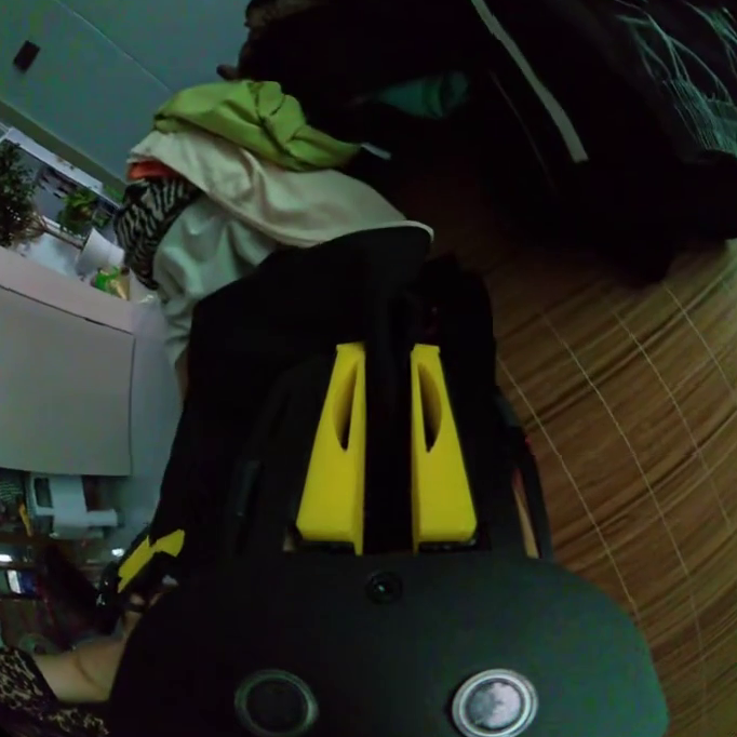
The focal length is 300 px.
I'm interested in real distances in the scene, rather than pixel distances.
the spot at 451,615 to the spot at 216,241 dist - 65.9 cm
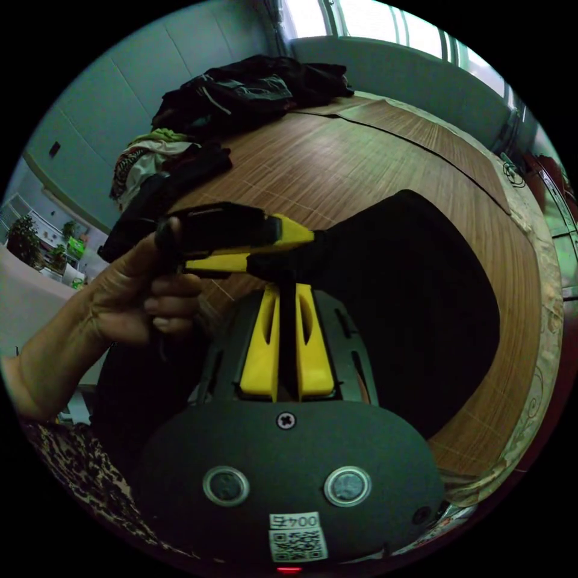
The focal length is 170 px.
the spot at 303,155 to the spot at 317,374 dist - 44.6 cm
